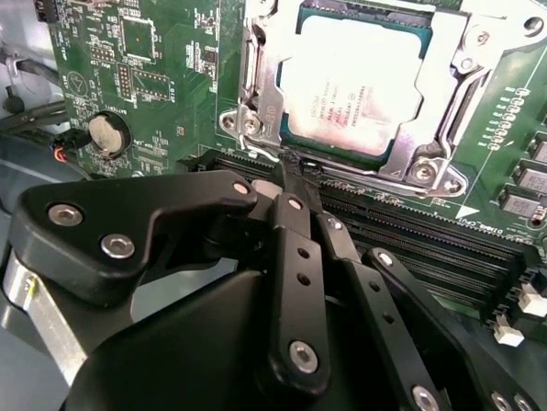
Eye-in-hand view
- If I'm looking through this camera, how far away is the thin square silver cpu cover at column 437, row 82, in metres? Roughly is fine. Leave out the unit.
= 0.12
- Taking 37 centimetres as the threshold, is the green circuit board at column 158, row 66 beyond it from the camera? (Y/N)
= N
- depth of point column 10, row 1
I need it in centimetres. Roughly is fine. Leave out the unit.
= 18
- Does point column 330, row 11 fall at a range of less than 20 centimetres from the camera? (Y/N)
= Y
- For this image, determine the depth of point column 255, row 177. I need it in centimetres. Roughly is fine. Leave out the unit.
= 16
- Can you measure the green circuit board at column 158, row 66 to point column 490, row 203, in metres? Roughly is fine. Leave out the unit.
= 0.15
